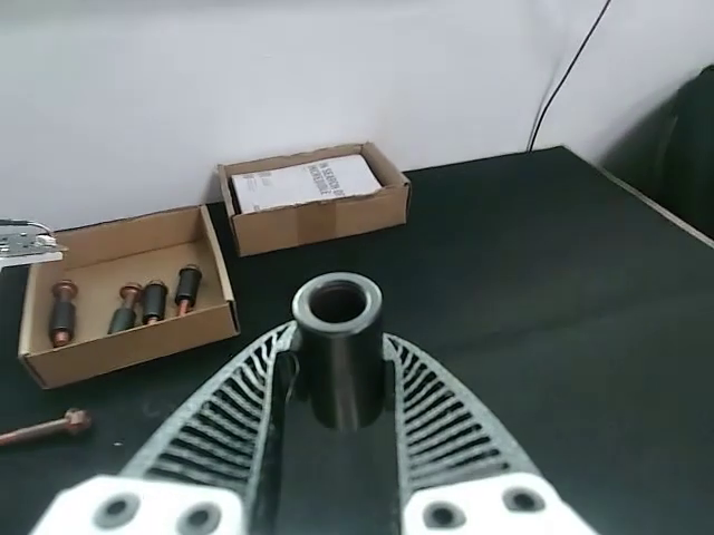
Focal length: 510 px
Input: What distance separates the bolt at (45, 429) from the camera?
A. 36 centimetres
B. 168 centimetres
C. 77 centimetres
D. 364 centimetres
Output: A
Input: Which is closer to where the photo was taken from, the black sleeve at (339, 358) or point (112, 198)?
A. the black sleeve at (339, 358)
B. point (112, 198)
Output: A
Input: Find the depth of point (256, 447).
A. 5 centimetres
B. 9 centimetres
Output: B
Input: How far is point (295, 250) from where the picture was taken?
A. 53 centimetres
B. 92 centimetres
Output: A
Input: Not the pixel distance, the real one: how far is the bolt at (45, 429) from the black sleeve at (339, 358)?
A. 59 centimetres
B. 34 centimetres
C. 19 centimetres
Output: B
